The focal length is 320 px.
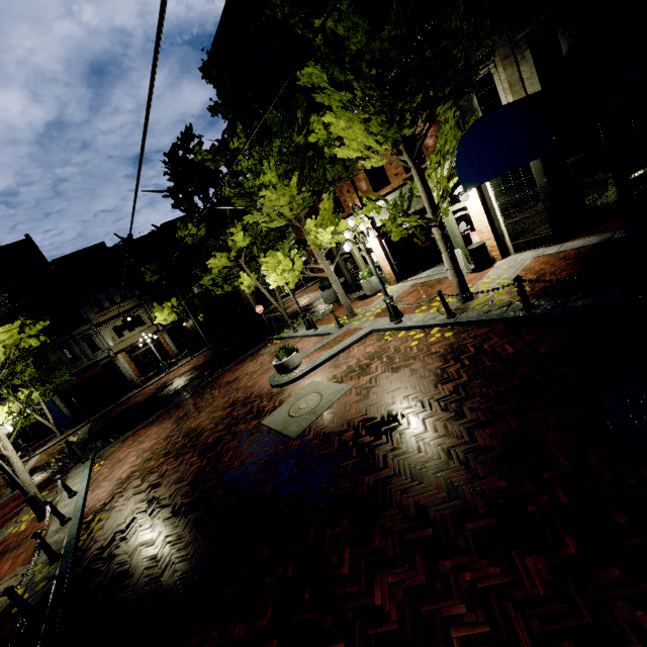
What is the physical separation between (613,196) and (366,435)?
35.2 feet

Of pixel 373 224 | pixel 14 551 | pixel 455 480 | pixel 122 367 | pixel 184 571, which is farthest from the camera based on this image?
pixel 122 367

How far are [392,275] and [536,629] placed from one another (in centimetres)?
1379

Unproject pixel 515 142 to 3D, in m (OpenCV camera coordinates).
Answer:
(3.81, -3.61, 6.44)

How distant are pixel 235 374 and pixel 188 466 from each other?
696 cm

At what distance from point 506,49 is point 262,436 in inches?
482

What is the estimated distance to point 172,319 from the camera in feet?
90.0

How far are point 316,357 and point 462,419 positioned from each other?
673 centimetres

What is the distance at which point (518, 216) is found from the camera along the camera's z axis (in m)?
10.7

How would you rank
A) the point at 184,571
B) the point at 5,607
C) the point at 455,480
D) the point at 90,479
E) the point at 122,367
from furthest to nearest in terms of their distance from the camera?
the point at 122,367, the point at 90,479, the point at 5,607, the point at 184,571, the point at 455,480

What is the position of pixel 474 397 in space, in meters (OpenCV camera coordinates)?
(2.70, 1.33, 5.79)

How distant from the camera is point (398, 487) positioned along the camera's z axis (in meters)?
4.79

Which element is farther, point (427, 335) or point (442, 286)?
point (442, 286)

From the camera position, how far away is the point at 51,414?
914 inches

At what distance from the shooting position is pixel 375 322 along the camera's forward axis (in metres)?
11.9

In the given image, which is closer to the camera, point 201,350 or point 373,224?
point 373,224

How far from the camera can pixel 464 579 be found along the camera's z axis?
10.9 ft

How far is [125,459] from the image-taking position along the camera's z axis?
12.0 metres

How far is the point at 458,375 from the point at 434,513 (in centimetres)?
314

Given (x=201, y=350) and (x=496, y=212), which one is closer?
(x=496, y=212)

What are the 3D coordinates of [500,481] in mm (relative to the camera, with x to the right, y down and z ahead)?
(2252, 2008, 4105)

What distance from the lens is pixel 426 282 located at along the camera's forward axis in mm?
13641

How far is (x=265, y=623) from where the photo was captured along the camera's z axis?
12.9 ft
